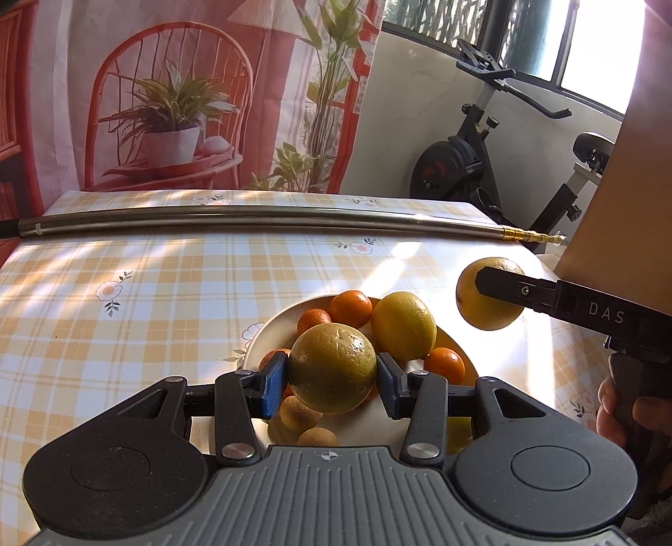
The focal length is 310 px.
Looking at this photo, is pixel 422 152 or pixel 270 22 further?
pixel 422 152

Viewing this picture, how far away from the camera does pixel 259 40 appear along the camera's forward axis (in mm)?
573

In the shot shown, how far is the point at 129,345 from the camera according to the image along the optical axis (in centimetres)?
22.8

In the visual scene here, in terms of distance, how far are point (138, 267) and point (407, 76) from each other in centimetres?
151.5

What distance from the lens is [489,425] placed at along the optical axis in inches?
2.58

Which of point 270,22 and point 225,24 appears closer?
point 225,24

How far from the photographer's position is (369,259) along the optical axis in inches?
16.09

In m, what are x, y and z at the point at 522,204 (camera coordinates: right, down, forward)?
(0.864, -0.358, 1.185)

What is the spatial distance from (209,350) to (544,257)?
713 mm

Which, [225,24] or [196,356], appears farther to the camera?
[225,24]

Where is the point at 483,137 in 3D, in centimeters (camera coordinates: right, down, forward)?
(63.2, -60.3, 107.9)

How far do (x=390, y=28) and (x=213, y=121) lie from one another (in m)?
1.16

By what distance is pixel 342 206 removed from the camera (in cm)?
53.2

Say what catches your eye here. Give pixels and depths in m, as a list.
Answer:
- metal pole (251, 219): 0.404 m
- checked bench (125, 269): 0.300 m
- greenish-yellow orange (331, 370): 0.125 m

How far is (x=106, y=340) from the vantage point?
0.22 m

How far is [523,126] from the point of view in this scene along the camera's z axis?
43.89 inches

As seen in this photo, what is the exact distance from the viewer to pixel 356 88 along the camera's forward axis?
3.066 ft

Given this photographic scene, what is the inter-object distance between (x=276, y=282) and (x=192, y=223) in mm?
151
